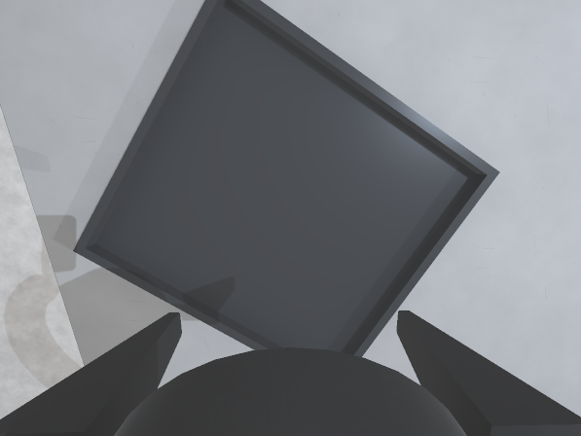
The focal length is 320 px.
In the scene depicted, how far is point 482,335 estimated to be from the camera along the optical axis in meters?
0.307

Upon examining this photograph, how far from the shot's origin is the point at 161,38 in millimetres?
254

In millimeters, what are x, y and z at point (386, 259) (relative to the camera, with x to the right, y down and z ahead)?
(87, 37, 287)

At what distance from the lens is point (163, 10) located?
0.250 m

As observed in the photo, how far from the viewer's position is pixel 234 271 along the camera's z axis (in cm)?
28.7

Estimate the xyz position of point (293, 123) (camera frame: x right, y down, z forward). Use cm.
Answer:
(0.3, -7.7, 26.4)

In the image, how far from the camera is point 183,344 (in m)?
0.303

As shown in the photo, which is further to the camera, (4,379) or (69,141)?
(4,379)

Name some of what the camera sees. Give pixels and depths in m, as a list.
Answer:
- tray (279, 188): 0.274 m

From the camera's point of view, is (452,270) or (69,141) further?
(452,270)

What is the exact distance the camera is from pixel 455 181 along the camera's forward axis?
27.5 centimetres

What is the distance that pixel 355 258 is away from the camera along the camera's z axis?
28.7cm

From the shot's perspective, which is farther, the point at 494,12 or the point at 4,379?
the point at 4,379

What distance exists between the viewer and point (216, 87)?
258 mm

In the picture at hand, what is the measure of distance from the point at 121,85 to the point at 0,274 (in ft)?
4.262

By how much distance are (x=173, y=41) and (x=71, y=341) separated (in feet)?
4.384

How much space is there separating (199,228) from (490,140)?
0.849 feet

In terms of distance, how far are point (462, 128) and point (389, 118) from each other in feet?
0.210
